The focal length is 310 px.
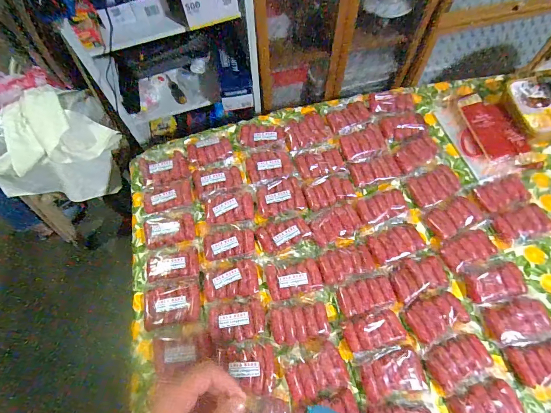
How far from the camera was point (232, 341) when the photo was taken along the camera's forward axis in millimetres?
726

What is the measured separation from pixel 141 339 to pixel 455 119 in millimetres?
1038

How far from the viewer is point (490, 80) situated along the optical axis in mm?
1014

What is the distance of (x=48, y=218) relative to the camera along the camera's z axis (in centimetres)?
126.8

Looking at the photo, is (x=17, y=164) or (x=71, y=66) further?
(x=71, y=66)

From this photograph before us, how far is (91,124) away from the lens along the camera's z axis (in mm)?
986

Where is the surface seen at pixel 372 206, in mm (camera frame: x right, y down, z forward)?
(254, 0, 845)

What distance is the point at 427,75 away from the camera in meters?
1.228

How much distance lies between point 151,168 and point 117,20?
1.376ft

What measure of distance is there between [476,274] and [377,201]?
0.277 meters

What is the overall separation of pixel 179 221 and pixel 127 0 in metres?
0.609

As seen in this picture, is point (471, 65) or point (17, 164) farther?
point (471, 65)

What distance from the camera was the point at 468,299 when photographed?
2.497 feet

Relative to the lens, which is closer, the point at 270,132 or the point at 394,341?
the point at 394,341

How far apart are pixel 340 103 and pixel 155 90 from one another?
672 millimetres

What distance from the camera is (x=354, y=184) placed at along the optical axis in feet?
2.896

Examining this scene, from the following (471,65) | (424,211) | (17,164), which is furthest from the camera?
(471,65)

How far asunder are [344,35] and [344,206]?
610 millimetres

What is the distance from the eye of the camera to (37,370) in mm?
1362

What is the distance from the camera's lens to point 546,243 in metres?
0.804

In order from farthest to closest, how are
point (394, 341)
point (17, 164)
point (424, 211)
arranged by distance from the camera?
point (17, 164) > point (424, 211) > point (394, 341)

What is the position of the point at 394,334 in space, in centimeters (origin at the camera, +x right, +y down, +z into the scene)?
(26.4, 28.7, 72.5)

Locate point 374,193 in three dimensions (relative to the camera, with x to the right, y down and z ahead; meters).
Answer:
(0.270, -0.037, 0.877)
